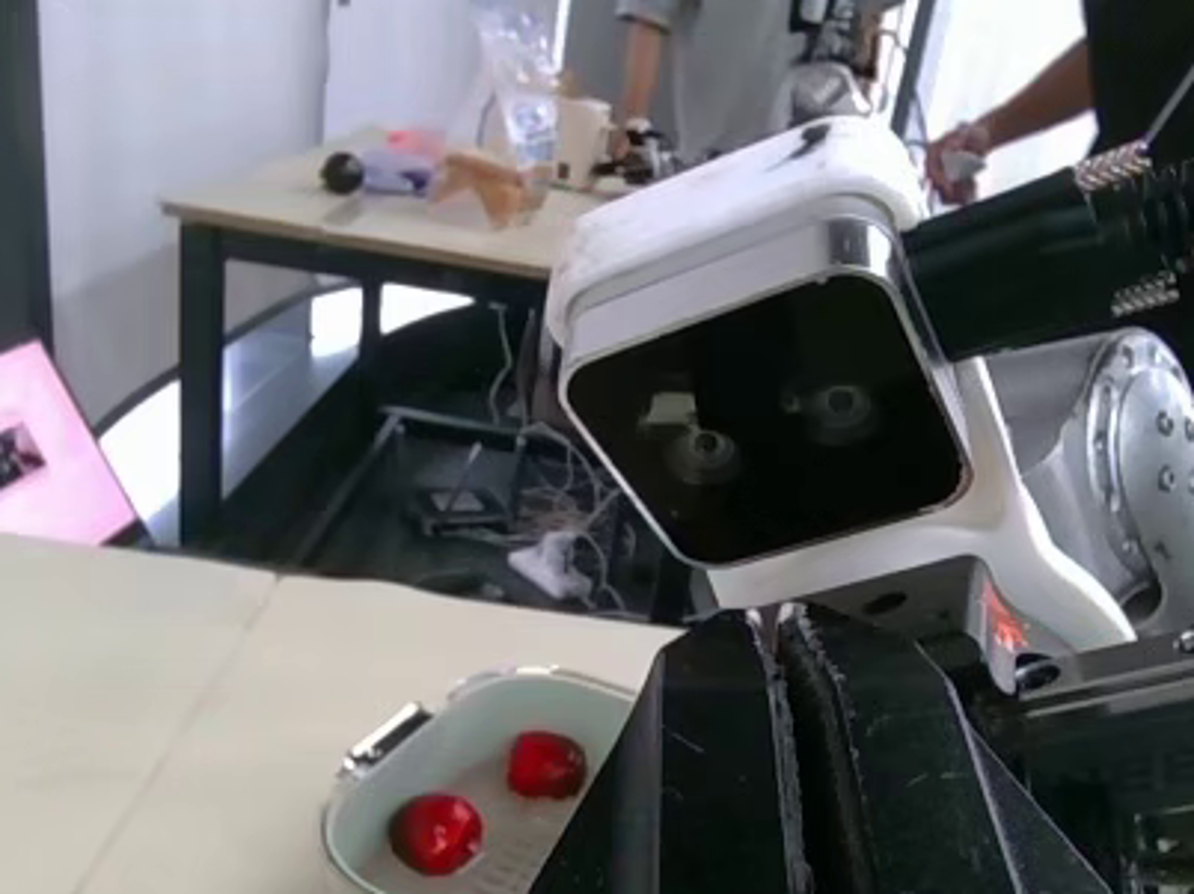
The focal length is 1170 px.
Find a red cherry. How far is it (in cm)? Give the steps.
Position in the image: (438, 827)
Endpoints: (390, 834), (482, 834)
Span in pixels = 482 - 390 = 92 px
True span ≈ 3.1 cm
Distance = focal length · true span / span in pixels = 1170 · 3.1 / 92 = 39.4 cm
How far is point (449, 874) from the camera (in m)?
0.407
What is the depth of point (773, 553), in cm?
15.2
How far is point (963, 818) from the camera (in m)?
0.066
